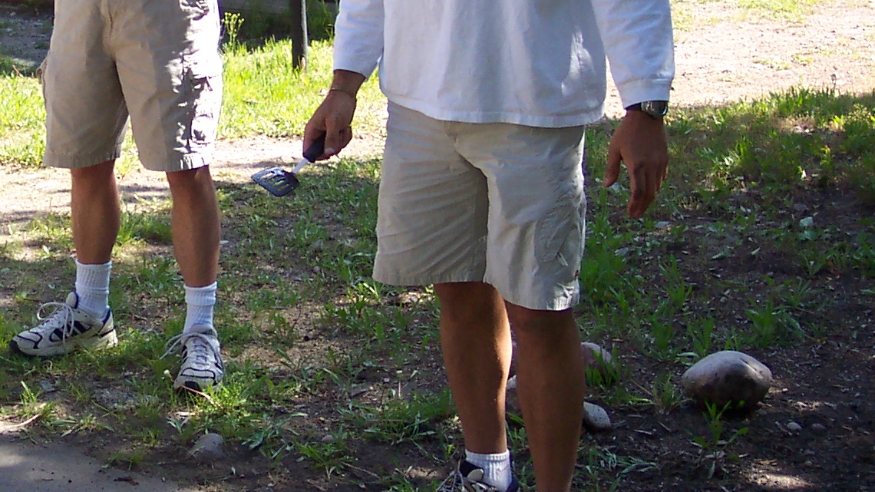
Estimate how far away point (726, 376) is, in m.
3.809
